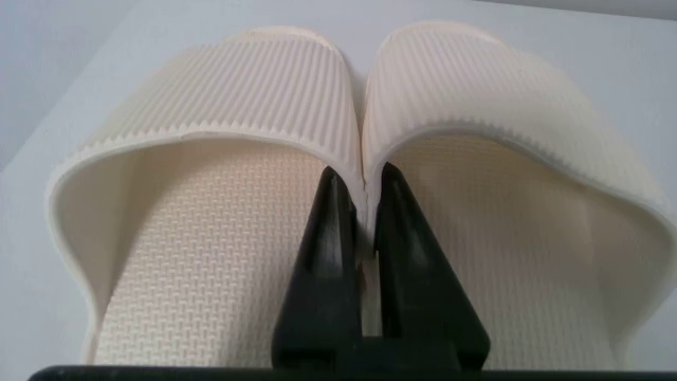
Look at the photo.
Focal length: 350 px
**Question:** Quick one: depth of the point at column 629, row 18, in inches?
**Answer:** Around 8 inches

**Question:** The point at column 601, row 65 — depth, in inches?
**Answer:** Around 8 inches

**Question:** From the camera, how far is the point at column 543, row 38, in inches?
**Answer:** Around 8 inches

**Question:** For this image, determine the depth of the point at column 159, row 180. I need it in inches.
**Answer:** Around 6 inches

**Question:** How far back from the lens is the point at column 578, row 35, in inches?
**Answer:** Around 8 inches

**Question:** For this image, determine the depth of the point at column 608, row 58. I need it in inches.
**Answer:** Around 8 inches

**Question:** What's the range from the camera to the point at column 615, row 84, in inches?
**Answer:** Around 7 inches

